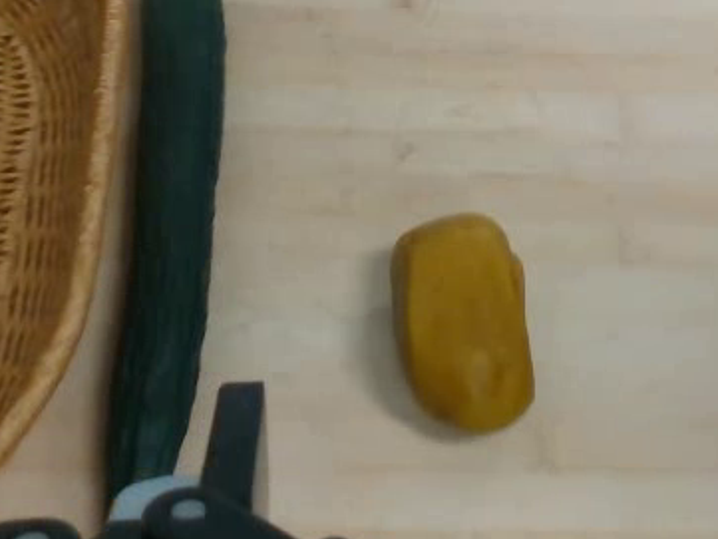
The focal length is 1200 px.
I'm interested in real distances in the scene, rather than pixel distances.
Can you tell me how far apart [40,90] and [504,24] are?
23.3cm

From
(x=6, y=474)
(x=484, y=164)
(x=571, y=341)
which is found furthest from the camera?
(x=484, y=164)

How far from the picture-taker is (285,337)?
52.1 centimetres

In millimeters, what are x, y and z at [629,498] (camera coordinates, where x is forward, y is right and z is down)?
(501, 112, 95)

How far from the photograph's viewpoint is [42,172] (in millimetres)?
537

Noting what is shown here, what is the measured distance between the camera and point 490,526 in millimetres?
490

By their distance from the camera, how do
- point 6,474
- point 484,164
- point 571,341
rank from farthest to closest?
point 484,164
point 571,341
point 6,474

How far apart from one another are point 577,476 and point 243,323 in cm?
15.6

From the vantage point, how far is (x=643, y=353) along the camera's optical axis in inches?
21.05

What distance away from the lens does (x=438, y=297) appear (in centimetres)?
48.5

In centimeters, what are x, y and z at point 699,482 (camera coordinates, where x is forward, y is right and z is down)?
(50.8, 14.2, 8.9)

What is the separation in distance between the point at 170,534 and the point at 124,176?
1.414 feet

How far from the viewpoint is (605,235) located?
562 millimetres

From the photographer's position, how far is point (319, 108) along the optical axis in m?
0.581

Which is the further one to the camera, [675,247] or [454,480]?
[675,247]

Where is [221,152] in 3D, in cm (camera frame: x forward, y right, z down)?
(56.3, -6.4, -5.5)

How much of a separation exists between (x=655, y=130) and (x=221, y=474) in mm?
480

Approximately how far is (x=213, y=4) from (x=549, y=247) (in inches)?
7.53

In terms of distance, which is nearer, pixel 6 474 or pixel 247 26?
pixel 6 474

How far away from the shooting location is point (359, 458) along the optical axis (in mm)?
498

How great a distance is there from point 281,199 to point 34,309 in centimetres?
12.3

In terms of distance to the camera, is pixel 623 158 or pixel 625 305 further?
pixel 623 158

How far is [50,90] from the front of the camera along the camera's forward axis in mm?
561
